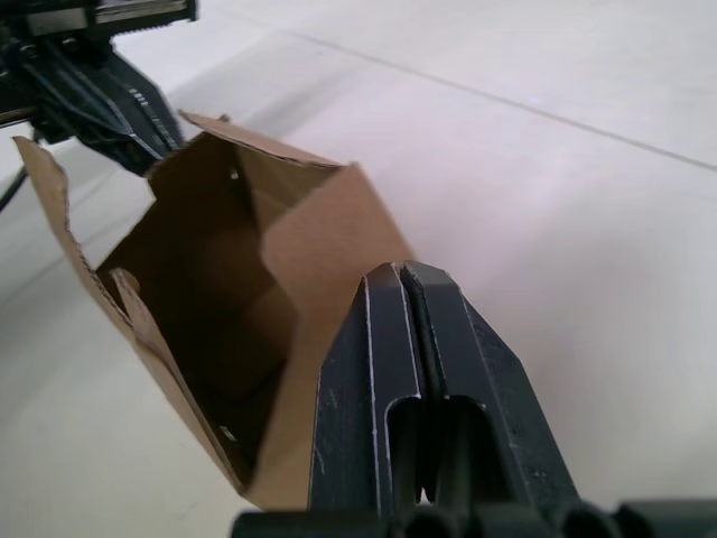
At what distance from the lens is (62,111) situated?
6.01 inches

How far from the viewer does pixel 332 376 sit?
64 mm

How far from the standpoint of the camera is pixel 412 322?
0.071 metres

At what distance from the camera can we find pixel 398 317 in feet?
0.229

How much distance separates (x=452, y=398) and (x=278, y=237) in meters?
0.053

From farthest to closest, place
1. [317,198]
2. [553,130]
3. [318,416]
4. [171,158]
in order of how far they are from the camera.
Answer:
[553,130], [171,158], [317,198], [318,416]

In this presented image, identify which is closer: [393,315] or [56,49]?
[393,315]

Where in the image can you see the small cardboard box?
(213, 336)

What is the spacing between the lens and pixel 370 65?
34.9 centimetres

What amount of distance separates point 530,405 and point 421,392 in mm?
15

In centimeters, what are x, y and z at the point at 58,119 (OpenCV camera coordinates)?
(-10.7, -5.3, 16.1)

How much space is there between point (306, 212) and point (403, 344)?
0.043 m

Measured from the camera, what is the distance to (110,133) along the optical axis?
0.470ft

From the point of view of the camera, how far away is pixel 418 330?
0.069 m

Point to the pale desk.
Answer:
(539, 168)

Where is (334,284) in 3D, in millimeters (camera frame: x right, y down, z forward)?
(-3, 5, 96)

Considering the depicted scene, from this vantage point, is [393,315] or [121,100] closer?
[393,315]

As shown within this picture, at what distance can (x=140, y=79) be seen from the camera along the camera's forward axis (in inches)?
6.15

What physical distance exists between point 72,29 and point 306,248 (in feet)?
0.442
